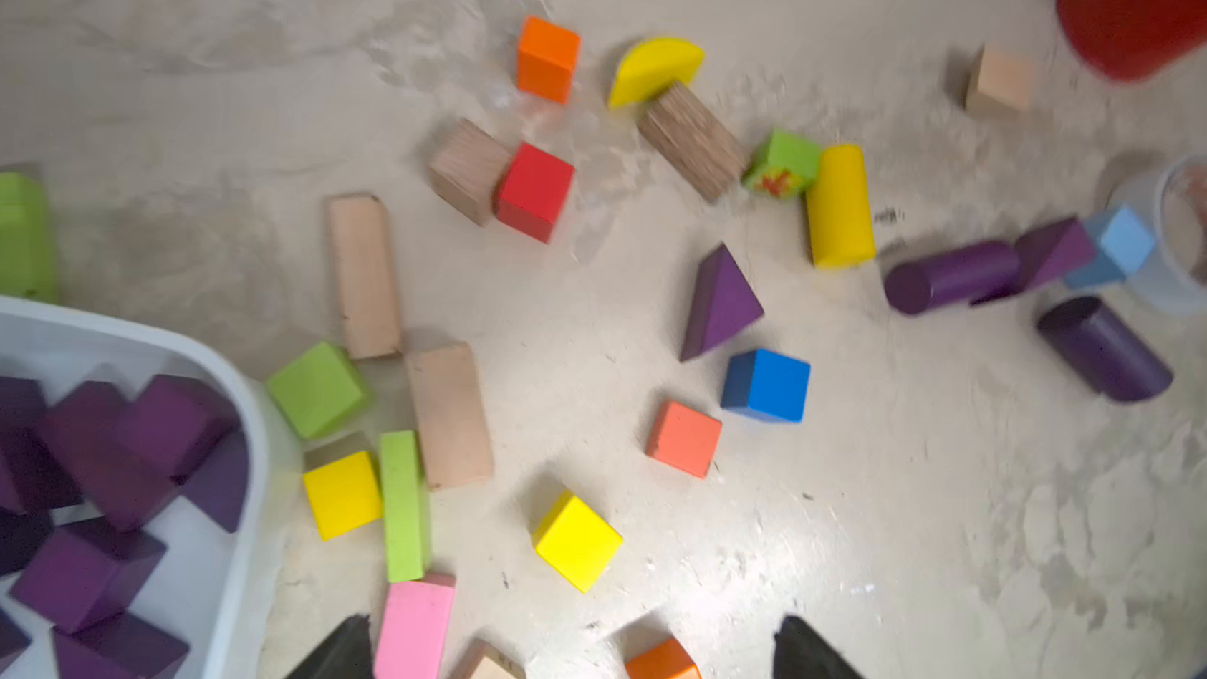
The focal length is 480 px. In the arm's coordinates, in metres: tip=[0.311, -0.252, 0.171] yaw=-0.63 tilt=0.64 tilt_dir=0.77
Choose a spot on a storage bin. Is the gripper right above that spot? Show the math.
Storage bin: pixel (249, 410)
Where the gripper would land: (540, 530)
Gap right in the image ≈ -0.106 m
Gap up in the image ≈ 0.047 m
Image right, in the arm's axes = (cos(yaw), sin(yaw)) = (cos(-0.63), sin(-0.63)) = (0.808, -0.589)
Image up, in the arm's axes = (-sin(yaw), cos(yaw)) = (0.589, 0.808)
Move = gap right × image right + gap up × image up = -0.106 × (0.808, -0.589) + 0.047 × (0.589, 0.808) = (-0.058, 0.100) m
New position = tip + move = (0.311, -0.252) + (-0.058, 0.100) = (0.253, -0.152) m
Distance to move = √((-0.058)² + 0.100²) = 0.116 m
Lined up (within 0.02 m)? 0.116 ≥ 0.02, so no
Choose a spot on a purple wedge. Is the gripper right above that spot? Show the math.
Purple wedge: pixel (718, 305)
Where the gripper would land: (540, 530)
Gap right in the image ≈ 0.086 m
Gap up in the image ≈ 0.100 m
Image right, in the arm's axes = (cos(yaw), sin(yaw)) = (cos(-0.63), sin(-0.63)) = (0.808, -0.589)
Image up, in the arm's axes = (-sin(yaw), cos(yaw)) = (0.589, 0.808)
Move = gap right × image right + gap up × image up = 0.086 × (0.808, -0.589) + 0.100 × (0.589, 0.808) = (0.128, 0.030) m
New position = tip + move = (0.311, -0.252) + (0.128, 0.030) = (0.439, -0.222) m
Distance to move = √(0.128² + 0.030²) = 0.131 m
Lined up (within 0.02 m)? 0.131 ≥ 0.02, so no
